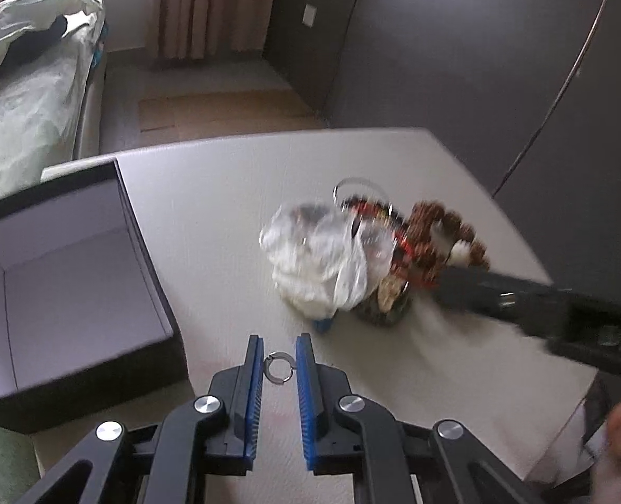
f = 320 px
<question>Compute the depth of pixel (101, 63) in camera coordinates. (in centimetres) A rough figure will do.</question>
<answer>80 cm</answer>
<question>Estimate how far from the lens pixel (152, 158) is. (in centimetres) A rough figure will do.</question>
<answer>24 cm</answer>
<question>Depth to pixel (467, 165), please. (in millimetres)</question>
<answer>708 mm</answer>
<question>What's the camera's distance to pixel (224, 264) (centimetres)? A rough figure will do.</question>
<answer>20 cm</answer>
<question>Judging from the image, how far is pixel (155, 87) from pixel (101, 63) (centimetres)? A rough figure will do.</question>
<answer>36 cm</answer>
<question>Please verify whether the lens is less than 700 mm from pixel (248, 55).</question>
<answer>nope</answer>
